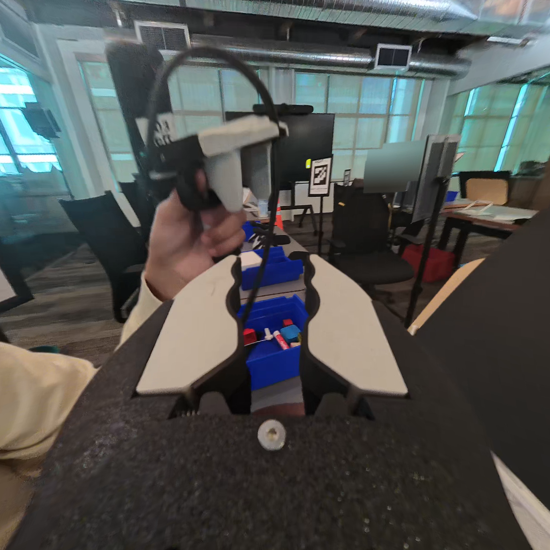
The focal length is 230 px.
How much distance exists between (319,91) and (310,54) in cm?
98.0

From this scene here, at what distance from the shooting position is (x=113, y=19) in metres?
3.281

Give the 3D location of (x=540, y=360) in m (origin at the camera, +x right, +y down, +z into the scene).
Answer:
(0.315, 0.101, 0.273)

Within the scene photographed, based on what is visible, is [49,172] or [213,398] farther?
[49,172]

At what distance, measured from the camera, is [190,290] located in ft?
0.318

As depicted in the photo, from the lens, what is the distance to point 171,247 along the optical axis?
0.237 meters

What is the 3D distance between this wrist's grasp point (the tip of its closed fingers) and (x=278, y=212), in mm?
3569

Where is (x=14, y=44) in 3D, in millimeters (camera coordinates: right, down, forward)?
(-3270, -2892, 2899)

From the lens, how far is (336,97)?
191.25 inches

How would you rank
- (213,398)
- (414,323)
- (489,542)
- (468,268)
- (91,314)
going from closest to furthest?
(489,542)
(213,398)
(468,268)
(414,323)
(91,314)

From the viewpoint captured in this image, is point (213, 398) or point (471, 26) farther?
point (471, 26)

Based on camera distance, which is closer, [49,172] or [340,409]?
[340,409]

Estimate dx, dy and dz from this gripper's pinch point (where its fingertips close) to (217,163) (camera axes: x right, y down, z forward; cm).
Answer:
(-4.3, -7.5, 3.3)

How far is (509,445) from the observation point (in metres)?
0.266

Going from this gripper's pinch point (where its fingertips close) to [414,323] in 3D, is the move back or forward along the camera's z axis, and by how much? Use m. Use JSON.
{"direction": "forward", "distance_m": 0.285}

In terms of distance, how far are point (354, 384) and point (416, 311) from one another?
220.3cm

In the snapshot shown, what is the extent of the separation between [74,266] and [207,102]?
3421 mm

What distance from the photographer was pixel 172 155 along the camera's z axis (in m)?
0.173

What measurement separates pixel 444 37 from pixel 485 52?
854mm

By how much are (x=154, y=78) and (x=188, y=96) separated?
4970 millimetres

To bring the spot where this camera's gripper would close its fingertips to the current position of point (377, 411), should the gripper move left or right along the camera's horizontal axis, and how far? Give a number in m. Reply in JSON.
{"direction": "right", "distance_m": 0.026}

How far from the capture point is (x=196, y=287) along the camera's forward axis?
0.099 m

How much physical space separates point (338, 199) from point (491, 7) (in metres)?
3.757

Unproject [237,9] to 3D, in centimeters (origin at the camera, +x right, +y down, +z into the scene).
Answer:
(-41.5, -292.5, 254.0)

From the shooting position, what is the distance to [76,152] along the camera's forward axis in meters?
3.923

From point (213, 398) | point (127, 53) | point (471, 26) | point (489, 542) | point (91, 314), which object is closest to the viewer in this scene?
point (489, 542)

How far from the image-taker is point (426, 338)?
0.391 metres
